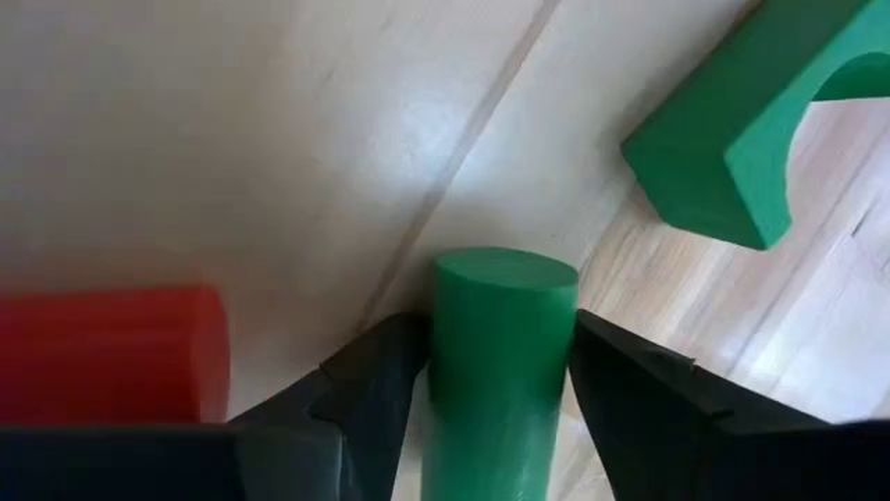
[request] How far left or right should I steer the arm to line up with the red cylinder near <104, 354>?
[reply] About 2.4 inches left, I think.
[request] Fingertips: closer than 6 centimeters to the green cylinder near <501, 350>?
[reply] yep
